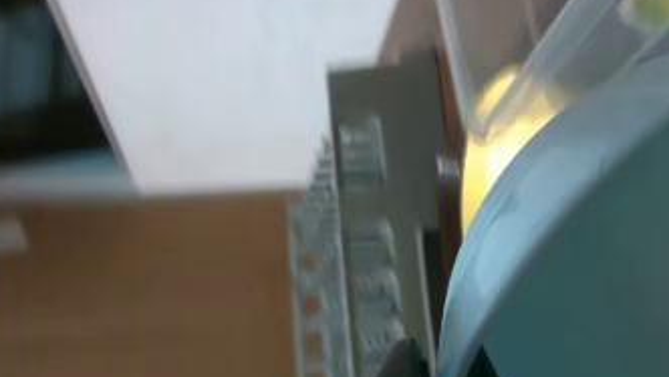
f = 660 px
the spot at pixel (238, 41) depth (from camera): 77.5 cm
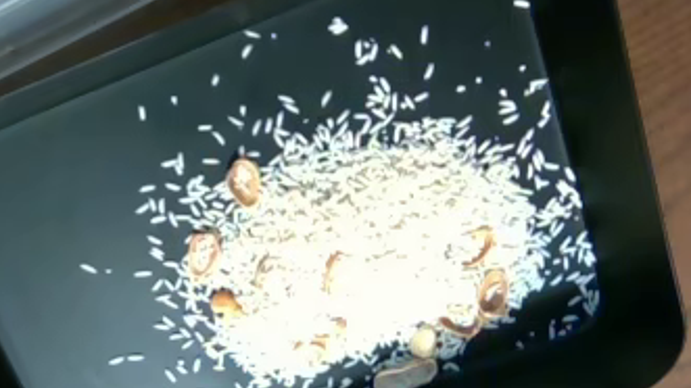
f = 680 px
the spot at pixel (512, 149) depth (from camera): 28.5 cm
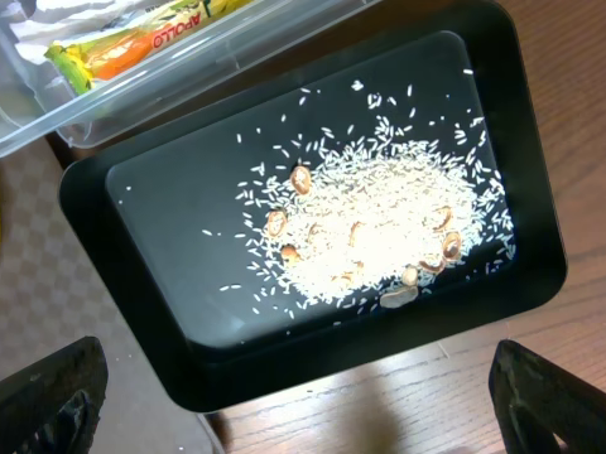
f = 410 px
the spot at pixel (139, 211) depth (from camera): 27.8 cm
